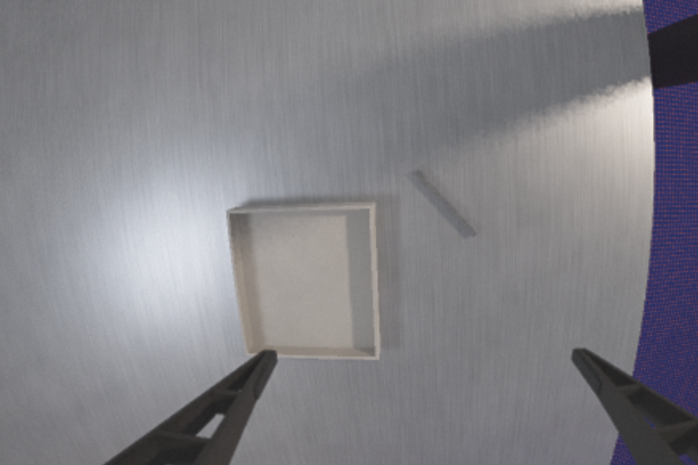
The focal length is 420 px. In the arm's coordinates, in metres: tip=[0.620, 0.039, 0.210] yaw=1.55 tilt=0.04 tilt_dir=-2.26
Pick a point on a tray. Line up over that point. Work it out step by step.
Tray: pixel (306, 279)
Spot straight below the gripper: (416, 230)
Offset right in the image ≈ -0.088 m
Offset up in the image ≈ -0.041 m
Image right, in the arm's axes = (cos(yaw), sin(yaw)) = (cos(1.55), sin(1.55)) = (0.021, 1.000)
Image up, in the arm's axes = (-sin(yaw), cos(yaw)) = (-1.000, 0.021)
Move = offset right × image right + offset up × image up = -0.088 × (0.021, 1.000) + (-0.041) × (-1.000, 0.021) = (0.039, -0.089) m
Goal = tip + move = (0.620, 0.039) + (0.039, -0.089) = (0.659, -0.050) m
Distance to move = √(0.039² + (-0.089)²) = 0.097 m
Lined up to begin with (within 0.02 m)? 0.097 ≥ 0.02, so no
